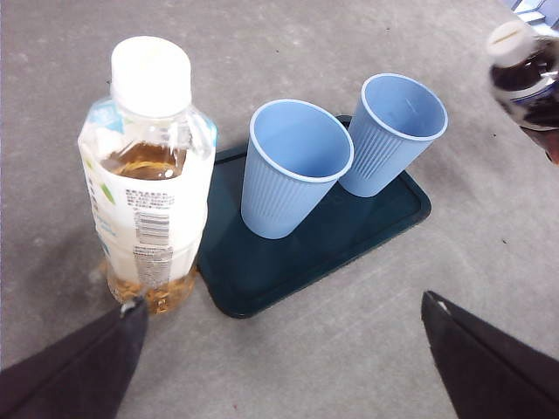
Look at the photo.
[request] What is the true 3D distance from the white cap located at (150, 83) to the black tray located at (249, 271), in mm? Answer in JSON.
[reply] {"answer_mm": 218}
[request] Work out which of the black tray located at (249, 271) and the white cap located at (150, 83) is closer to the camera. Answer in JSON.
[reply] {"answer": "white cap"}
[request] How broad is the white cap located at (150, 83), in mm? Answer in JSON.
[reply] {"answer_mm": 30}
